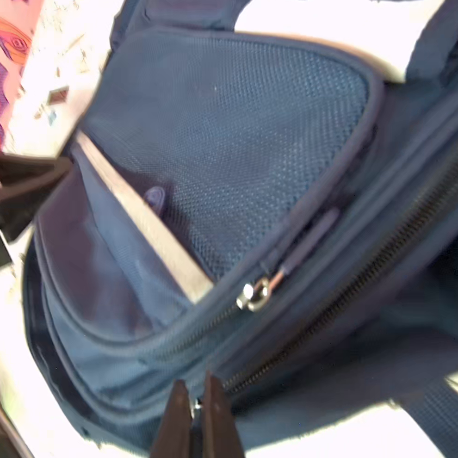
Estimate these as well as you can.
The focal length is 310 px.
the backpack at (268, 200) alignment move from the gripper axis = Right 26 millimeters and up 44 millimeters.
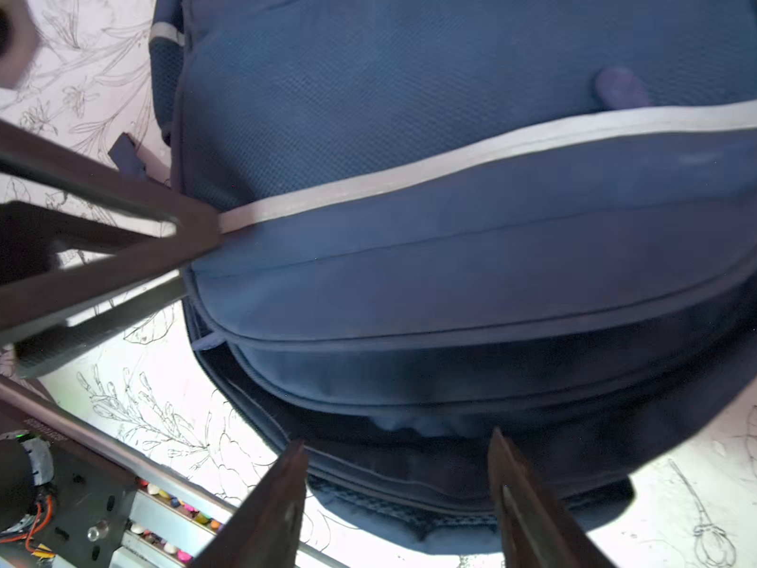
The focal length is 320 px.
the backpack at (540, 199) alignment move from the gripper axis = Right 50 millimeters and up 60 millimeters.
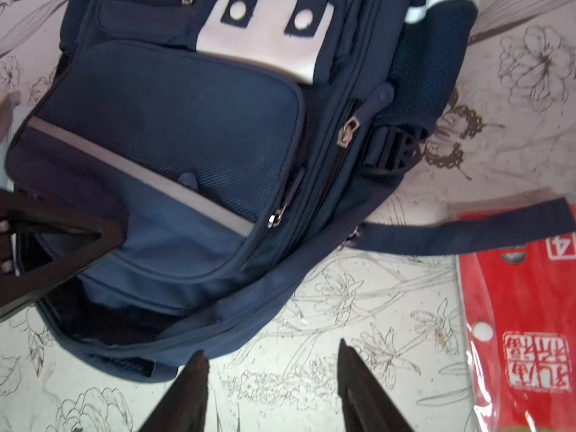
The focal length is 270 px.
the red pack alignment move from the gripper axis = Right 186 millimeters and down 112 millimeters.
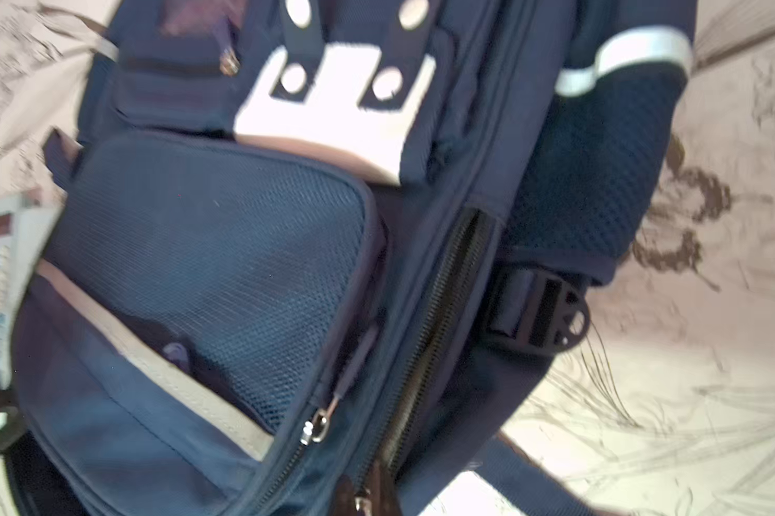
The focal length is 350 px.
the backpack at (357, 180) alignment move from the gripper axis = Left 3 millimeters and up 64 millimeters.
